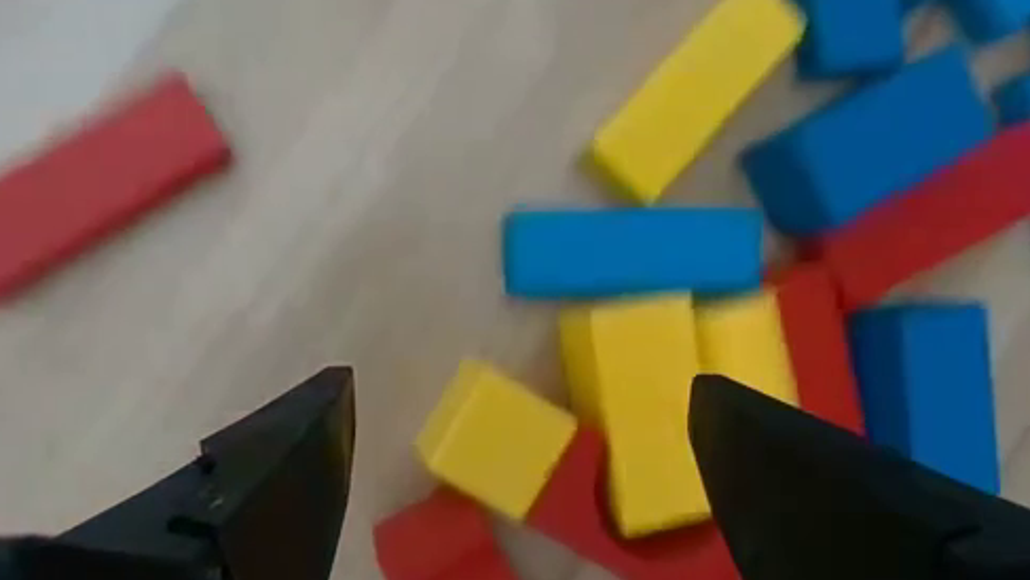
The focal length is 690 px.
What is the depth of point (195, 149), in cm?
17.4
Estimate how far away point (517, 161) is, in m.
0.205
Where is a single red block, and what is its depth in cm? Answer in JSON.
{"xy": [68, 189], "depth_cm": 16.8}
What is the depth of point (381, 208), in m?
0.198
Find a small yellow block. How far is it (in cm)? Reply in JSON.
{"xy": [500, 439], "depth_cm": 17.5}
